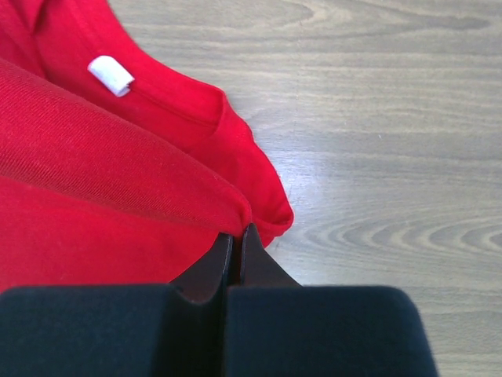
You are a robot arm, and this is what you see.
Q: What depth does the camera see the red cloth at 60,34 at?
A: 0.208 metres
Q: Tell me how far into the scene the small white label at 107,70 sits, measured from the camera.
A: 0.204 metres
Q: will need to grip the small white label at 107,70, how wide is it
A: 0.017 metres
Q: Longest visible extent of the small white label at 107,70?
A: 0.030 metres
